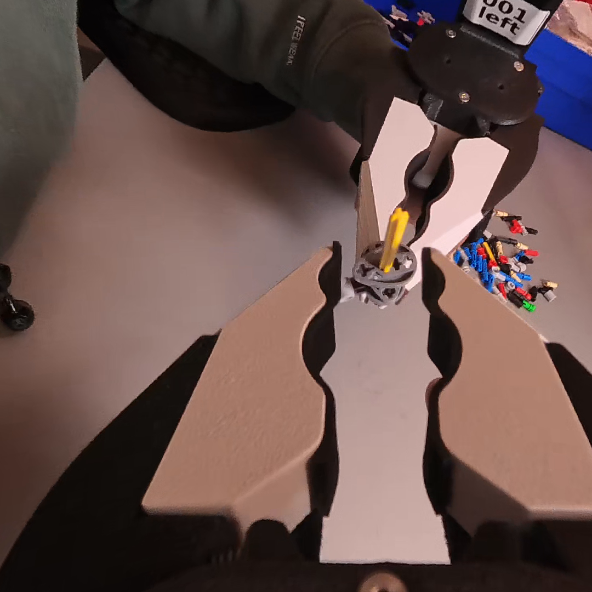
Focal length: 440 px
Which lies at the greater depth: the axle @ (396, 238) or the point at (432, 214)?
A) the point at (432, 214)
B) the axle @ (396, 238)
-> A
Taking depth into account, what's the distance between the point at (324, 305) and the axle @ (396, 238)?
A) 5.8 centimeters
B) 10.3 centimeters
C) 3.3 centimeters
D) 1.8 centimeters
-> A
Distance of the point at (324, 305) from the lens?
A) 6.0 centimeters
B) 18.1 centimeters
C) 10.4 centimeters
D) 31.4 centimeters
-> C
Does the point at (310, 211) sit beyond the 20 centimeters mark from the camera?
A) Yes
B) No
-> A
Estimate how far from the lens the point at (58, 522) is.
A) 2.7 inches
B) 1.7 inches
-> A
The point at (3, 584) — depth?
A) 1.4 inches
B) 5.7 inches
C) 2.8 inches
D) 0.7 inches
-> C
